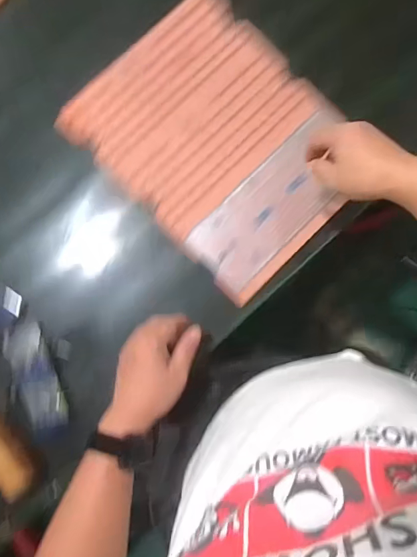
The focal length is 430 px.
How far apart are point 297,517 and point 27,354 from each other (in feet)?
1.419

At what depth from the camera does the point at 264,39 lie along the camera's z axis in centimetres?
62.0

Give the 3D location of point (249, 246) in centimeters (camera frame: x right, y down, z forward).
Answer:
(5.8, -4.4, 59.6)

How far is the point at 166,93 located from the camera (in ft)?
2.014

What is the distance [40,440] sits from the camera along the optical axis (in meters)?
0.560

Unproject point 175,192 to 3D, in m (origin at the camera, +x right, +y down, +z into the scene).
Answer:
(-0.047, -0.122, 0.602)

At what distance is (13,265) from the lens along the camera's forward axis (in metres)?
0.599

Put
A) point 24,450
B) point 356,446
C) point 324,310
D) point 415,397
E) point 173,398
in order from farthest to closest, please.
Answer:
point 324,310
point 24,450
point 173,398
point 415,397
point 356,446

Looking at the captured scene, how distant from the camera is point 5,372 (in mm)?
570

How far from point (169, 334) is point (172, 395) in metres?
0.066

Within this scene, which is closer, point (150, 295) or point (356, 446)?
point (356, 446)

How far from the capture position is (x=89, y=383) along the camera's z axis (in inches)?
22.70

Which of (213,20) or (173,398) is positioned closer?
(173,398)

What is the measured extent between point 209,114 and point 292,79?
0.130m

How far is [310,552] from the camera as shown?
0.234m

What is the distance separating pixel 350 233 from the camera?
1.201 metres

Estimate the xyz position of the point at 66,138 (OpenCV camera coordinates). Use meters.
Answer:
(-0.203, -0.201, 0.614)

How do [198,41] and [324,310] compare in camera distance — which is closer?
[198,41]

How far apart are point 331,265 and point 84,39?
86.2cm

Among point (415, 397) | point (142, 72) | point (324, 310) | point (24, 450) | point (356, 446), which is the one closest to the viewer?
point (356, 446)

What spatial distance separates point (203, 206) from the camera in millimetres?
601

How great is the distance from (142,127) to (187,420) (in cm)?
40.6

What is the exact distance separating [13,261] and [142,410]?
315mm
